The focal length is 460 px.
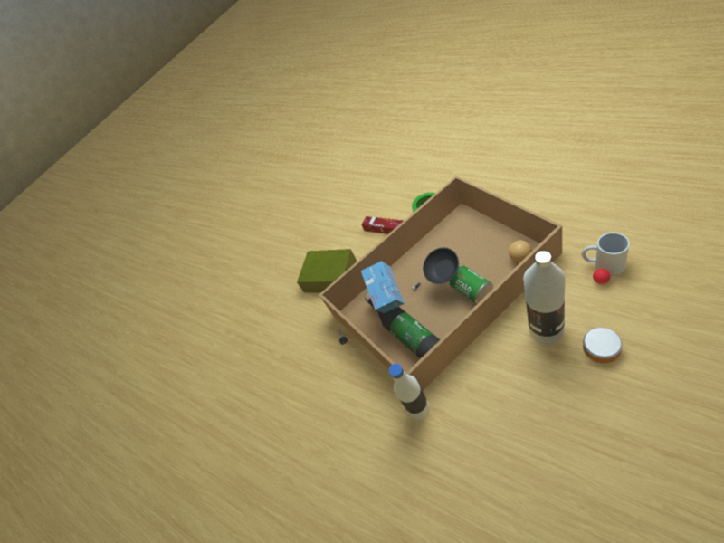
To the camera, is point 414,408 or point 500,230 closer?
point 414,408

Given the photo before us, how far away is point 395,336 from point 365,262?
0.263 m

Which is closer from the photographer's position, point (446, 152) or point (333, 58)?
point (446, 152)

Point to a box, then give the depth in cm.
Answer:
(382, 287), 126.7 cm

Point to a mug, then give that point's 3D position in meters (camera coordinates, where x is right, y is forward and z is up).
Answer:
(607, 259), at (0.645, 1.204, 0.032)

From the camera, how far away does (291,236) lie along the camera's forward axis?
1.782m

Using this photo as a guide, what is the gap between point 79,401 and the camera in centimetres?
161.4

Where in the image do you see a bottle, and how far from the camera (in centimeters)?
[409,393], 107.2 centimeters

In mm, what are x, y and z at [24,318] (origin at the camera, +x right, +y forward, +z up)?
(-1495, 2034, -207)

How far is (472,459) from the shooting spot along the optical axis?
1.081 m

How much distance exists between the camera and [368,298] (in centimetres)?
140.4

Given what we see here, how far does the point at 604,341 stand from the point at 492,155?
84.0cm

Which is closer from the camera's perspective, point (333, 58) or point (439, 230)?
point (439, 230)

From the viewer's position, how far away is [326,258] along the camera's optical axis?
1556 mm

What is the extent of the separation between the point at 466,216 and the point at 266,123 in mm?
1340

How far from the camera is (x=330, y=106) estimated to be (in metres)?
2.290

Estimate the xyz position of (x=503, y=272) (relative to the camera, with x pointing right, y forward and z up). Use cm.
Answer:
(42.1, 136.4, -0.4)

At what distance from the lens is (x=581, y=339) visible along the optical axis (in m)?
1.170

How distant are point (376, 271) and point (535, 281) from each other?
1.431ft

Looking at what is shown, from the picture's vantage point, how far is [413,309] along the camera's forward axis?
1390 millimetres
